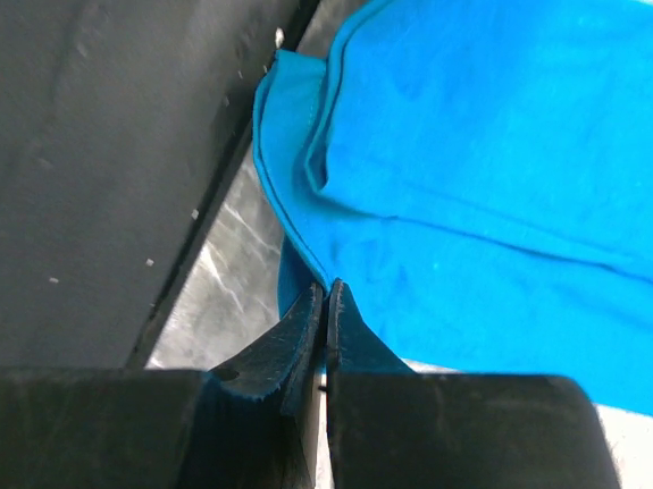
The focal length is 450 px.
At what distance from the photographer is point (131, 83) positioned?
170 mm

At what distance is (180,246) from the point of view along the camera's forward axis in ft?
0.616

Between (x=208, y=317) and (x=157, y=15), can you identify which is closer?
(x=157, y=15)

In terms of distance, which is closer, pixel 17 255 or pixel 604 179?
pixel 17 255

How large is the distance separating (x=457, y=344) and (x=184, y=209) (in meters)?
0.144

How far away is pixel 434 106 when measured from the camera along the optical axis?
194mm

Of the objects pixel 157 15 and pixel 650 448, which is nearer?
pixel 157 15

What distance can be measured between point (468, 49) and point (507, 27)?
0.069 feet

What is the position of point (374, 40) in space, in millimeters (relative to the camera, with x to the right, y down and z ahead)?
(20, -85, 183)

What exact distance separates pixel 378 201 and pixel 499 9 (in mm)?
100

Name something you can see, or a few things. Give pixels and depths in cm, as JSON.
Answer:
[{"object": "teal cloth", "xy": [494, 195], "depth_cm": 20.9}]

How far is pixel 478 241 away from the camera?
0.700 feet

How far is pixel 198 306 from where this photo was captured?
0.644 feet

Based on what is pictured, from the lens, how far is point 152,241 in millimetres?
185

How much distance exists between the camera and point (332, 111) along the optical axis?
0.184 meters

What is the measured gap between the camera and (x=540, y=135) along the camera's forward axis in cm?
21.0

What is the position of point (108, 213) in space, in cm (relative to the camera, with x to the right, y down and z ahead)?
(-8.6, -1.2, 17.8)

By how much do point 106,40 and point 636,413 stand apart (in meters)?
0.340
